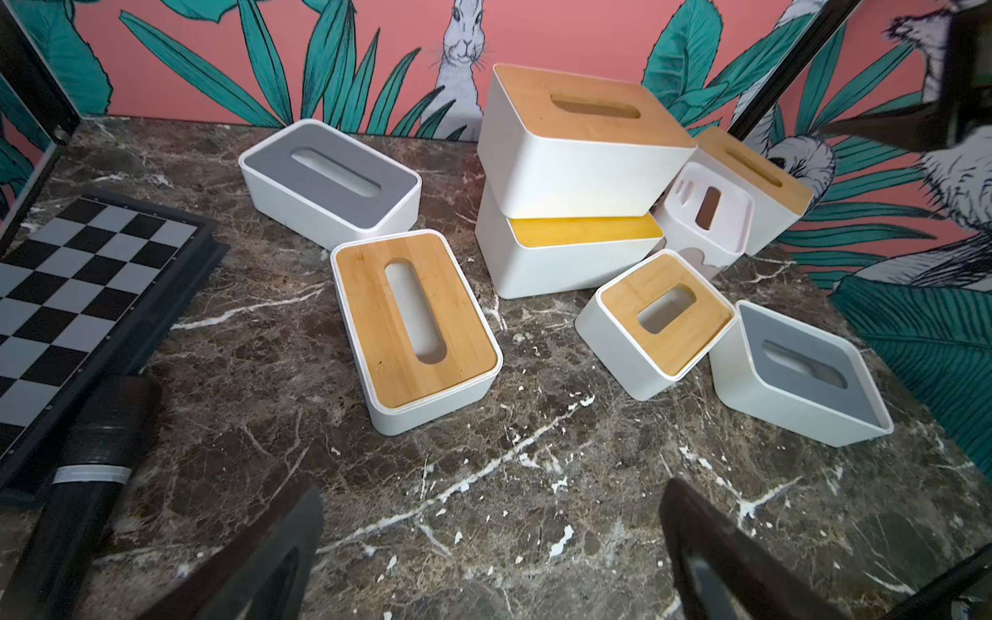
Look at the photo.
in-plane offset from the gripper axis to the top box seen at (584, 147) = 89 millimeters to the right, 62 millimeters up
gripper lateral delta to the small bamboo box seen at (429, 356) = 54 millimeters to the left
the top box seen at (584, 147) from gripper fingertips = 303 millimeters
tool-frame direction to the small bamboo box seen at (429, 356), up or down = down
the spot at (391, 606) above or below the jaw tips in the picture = below
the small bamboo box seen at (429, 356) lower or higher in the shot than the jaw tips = higher
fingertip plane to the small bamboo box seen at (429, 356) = 203 millimeters
